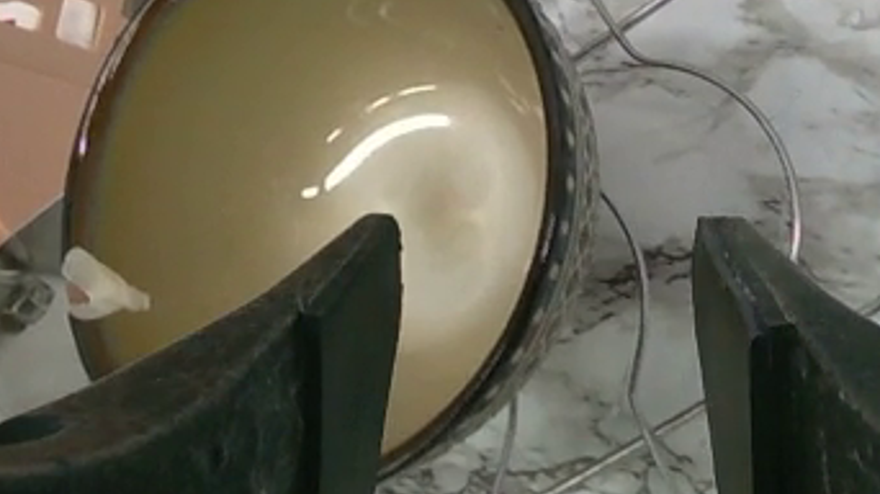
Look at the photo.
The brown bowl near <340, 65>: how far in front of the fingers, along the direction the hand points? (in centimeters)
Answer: 6.6
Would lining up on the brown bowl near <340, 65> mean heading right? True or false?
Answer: False.
